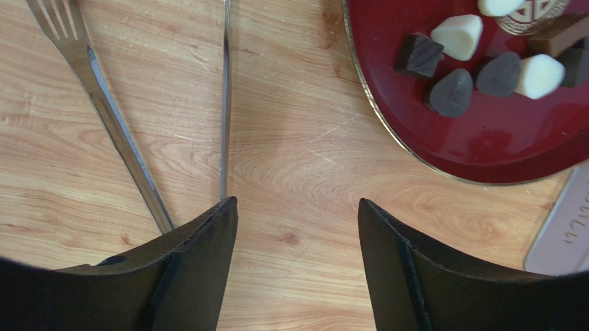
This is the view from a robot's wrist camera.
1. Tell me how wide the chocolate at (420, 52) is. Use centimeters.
2.8 cm
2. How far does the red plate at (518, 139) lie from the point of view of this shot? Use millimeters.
259 mm
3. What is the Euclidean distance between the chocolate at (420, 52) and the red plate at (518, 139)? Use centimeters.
13.4 cm
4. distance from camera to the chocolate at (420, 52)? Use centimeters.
20.4 cm
